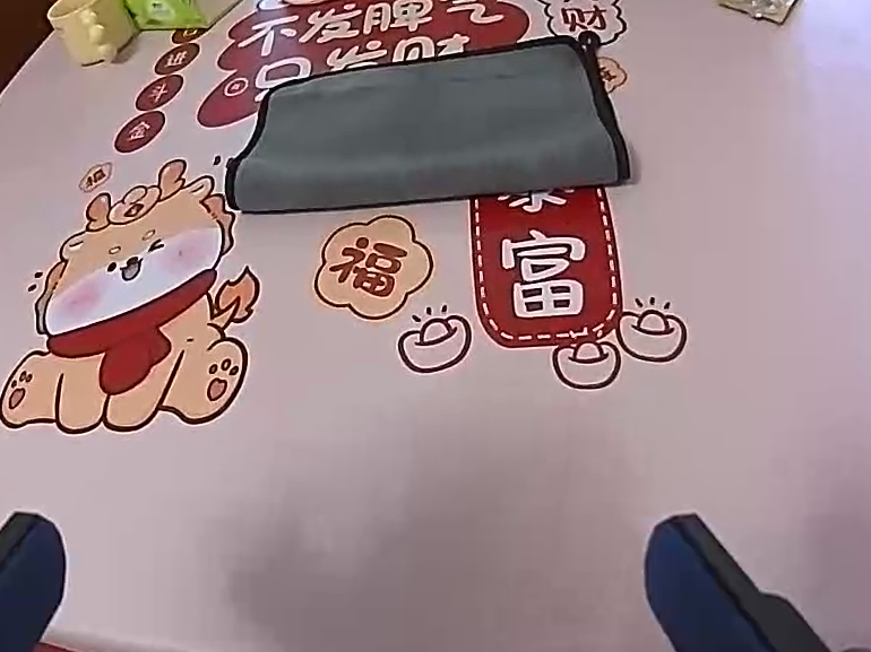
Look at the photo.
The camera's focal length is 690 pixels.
Can I get the width of the red banner @ (543, 250)?
1. 4 inches
2. 1 inch
3. 2 inches
1
What is the distance between the camera and the red banner @ (543, 250)?
1. 5 inches
2. 9 inches
3. 17 inches
3
